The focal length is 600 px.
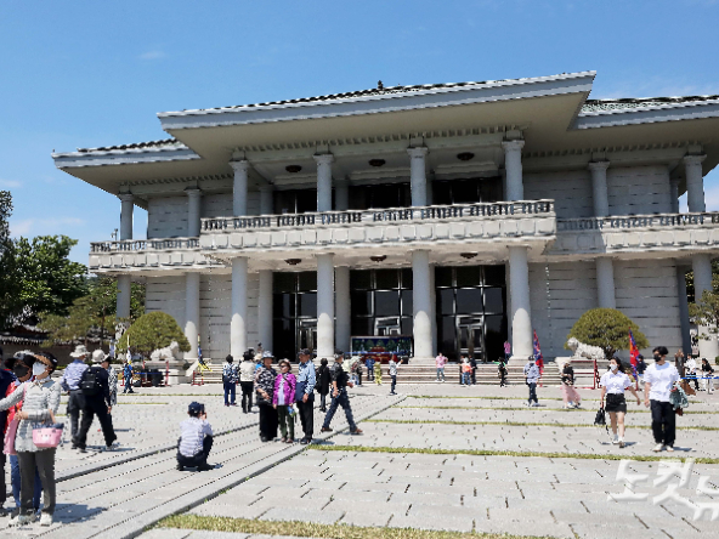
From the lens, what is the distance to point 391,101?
2944 cm

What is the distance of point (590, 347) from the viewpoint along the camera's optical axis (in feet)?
91.7

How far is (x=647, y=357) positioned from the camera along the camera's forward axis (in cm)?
3353

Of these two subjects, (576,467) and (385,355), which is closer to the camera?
(576,467)

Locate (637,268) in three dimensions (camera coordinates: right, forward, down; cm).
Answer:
(1608, 3481, -4)

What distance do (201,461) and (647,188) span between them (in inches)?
1302

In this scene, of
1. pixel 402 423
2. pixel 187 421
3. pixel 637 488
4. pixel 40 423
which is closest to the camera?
pixel 40 423

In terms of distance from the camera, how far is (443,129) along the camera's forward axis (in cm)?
3182

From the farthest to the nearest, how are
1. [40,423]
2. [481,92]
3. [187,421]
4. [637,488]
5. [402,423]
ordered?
[481,92] → [402,423] → [187,421] → [637,488] → [40,423]

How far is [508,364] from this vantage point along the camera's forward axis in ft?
98.3

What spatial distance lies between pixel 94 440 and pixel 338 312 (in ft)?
79.4

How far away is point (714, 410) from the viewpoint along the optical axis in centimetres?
1776

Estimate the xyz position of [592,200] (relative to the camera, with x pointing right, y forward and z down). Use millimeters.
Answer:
(13720, 35453, -4049)

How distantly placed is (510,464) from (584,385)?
62.3 feet

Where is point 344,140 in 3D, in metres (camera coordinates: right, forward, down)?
(-0.84, 33.32, -7.15)

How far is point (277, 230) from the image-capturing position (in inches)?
1303

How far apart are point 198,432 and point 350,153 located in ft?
85.0

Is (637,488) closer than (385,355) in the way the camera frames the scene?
Yes

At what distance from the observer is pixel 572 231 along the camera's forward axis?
3309cm

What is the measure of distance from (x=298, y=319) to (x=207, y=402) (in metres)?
17.9

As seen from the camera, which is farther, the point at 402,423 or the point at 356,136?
the point at 356,136

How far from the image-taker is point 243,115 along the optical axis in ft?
102

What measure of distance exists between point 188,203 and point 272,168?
7.90 meters
